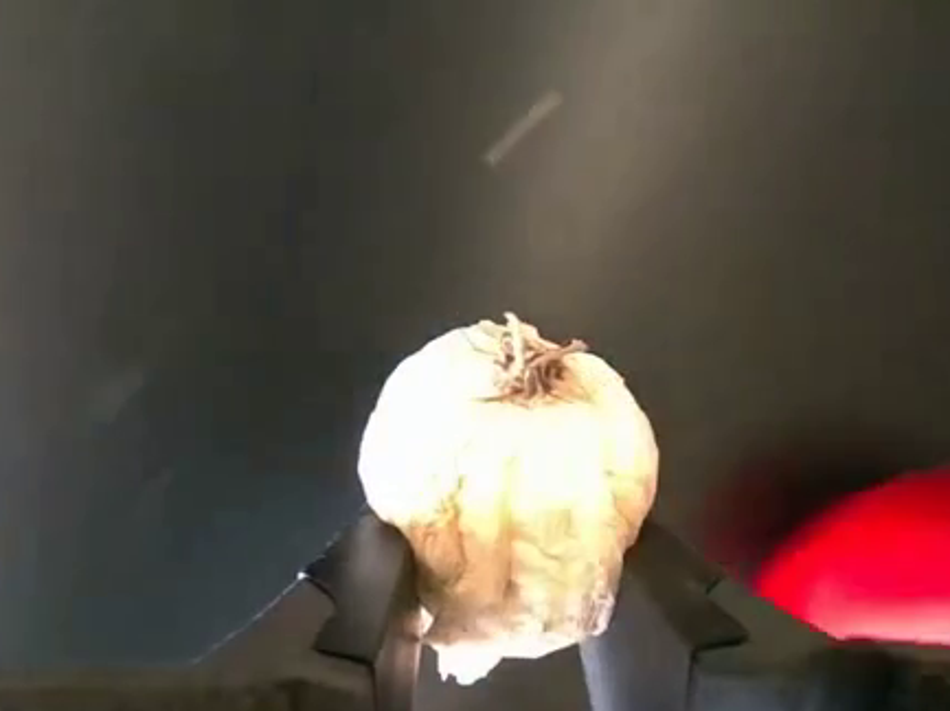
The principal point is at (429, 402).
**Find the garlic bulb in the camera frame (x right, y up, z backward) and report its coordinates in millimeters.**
(9, -5, -84)

